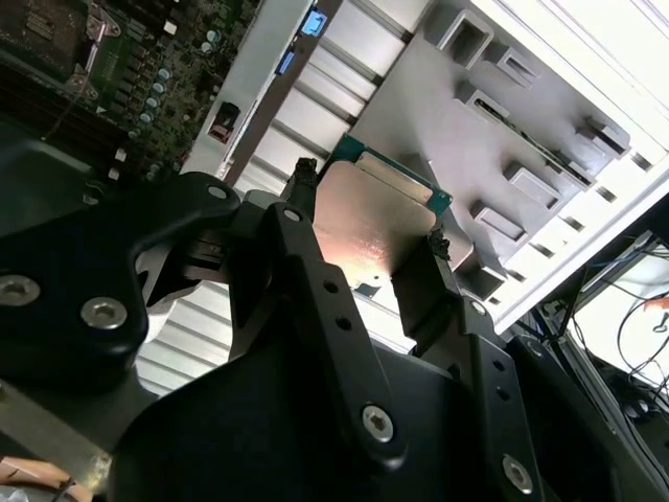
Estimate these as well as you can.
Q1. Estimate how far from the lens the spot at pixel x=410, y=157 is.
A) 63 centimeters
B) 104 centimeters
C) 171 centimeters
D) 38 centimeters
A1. D)

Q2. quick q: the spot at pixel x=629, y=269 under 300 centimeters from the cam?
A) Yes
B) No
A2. A)

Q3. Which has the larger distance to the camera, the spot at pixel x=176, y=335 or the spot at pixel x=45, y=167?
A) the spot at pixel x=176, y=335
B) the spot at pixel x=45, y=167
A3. A)

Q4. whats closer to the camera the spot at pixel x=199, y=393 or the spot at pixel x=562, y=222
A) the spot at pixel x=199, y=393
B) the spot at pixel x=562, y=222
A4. A)

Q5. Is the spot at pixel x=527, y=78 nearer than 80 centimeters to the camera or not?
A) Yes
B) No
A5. A)

